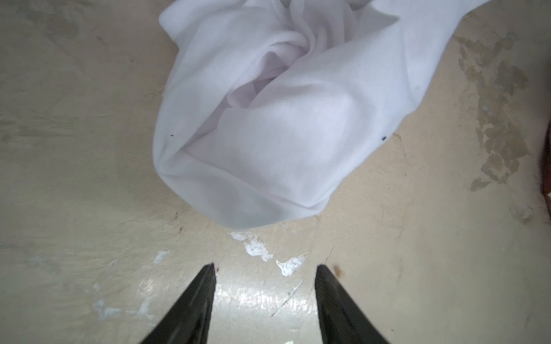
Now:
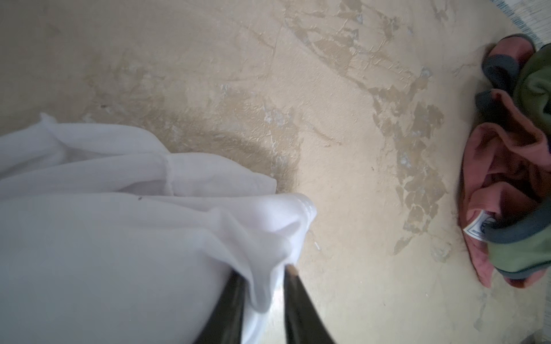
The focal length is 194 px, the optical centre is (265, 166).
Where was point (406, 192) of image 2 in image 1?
[486, 137]
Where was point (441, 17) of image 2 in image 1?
out of view
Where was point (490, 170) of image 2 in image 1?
out of view
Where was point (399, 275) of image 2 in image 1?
[475, 213]
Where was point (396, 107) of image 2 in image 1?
[480, 58]
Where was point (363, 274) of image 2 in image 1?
[440, 194]
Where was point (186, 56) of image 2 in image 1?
out of view
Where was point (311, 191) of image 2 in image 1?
hidden
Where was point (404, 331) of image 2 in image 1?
[476, 273]
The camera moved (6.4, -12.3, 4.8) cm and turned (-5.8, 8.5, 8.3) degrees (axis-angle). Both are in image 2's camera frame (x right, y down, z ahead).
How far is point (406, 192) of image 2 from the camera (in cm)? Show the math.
Same point in image 1: (486, 137)
Lens distortion: small
Without the rotation = (486, 137) rotated by (5.8, -8.5, -8.3) degrees = (427, 96)
Shift in y = 96 - 192 = -96 px
Pixels from centre = 96 - 166 = -70 px
Depth = (focal length × move down - pixels from centre × move ahead) / shift = (194 × (-12.3) - (-70) × 4.8) / (-96) = (-2386.2 - (-336)) / (-96) = -2050.2 / (-96) = 21.4 cm
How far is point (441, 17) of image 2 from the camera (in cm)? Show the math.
Same point in image 1: out of view, so can't triangulate
Estimated depth ≈ 23.5 cm
